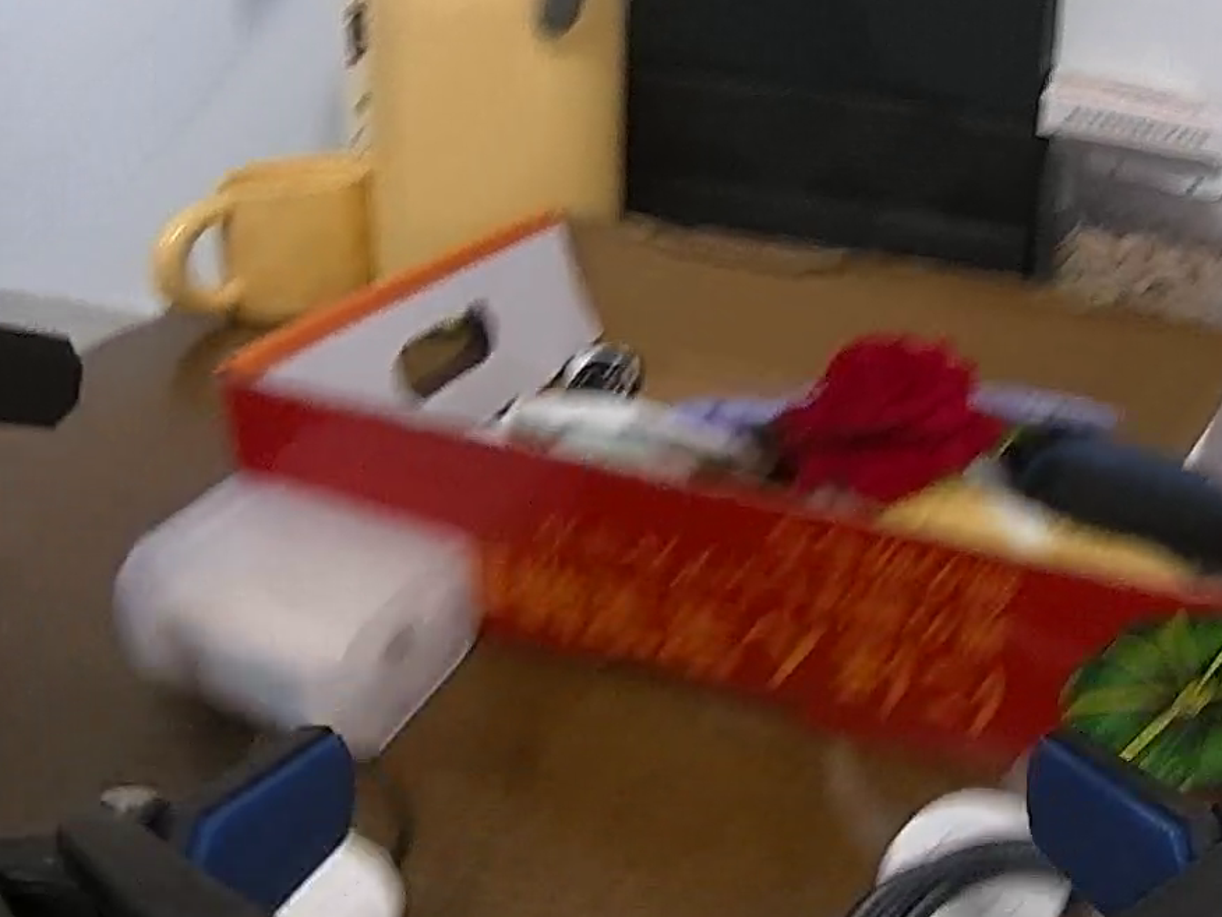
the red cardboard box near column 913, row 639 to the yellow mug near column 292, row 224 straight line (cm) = 42.7
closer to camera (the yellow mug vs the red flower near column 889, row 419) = red flower
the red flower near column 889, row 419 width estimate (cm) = 5.7
